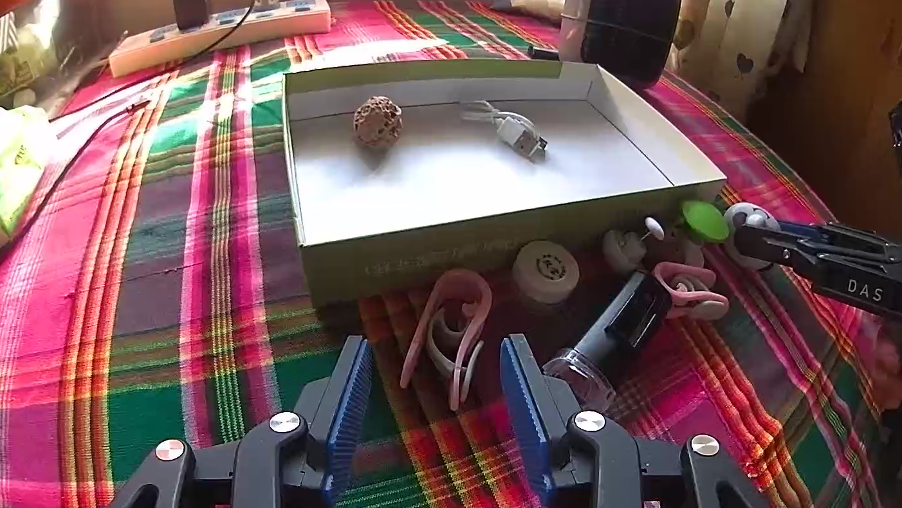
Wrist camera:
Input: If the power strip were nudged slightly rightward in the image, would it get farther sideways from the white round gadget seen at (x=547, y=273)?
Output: no
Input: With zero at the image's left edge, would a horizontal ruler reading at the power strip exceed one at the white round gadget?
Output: no
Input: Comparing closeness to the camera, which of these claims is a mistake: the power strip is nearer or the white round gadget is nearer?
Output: the power strip is nearer
